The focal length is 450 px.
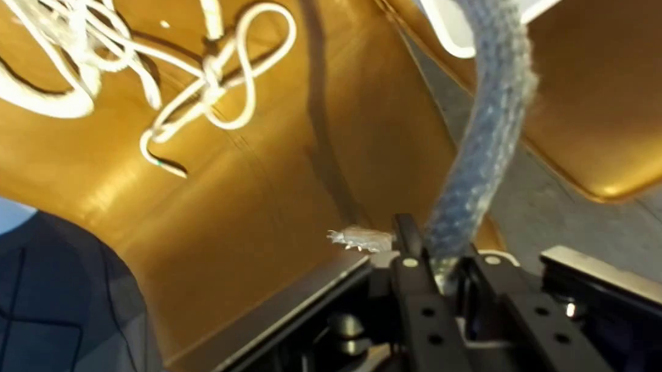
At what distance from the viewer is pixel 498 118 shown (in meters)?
0.133

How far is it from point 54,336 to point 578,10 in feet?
6.579

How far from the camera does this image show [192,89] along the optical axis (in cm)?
45.9

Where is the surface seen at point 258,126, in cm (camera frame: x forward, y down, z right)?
(48.7, -6.4, -7.8)

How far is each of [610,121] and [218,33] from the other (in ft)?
1.120

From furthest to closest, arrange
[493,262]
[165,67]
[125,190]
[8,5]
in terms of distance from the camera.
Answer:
[125,190], [165,67], [8,5], [493,262]

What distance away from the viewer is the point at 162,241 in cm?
51.8

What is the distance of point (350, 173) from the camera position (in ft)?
1.341

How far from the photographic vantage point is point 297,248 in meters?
0.423

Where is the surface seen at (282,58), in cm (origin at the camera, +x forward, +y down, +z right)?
(45.0, -12.7, -4.7)

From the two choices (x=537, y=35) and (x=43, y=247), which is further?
(x=43, y=247)

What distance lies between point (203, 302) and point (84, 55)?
0.257 meters

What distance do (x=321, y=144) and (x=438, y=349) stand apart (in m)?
0.363

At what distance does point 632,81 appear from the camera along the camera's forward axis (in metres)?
0.329

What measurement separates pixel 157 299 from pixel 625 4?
52.4cm

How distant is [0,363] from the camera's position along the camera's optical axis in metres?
1.702

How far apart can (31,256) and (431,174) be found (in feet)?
5.532

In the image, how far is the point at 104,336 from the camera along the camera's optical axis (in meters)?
1.809

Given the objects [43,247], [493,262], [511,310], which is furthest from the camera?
[43,247]

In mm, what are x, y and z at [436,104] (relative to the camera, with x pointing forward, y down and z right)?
(375, -69, 89)

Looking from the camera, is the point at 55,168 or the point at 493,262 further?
the point at 55,168

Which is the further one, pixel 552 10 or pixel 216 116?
pixel 216 116

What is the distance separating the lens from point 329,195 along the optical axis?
0.417 m
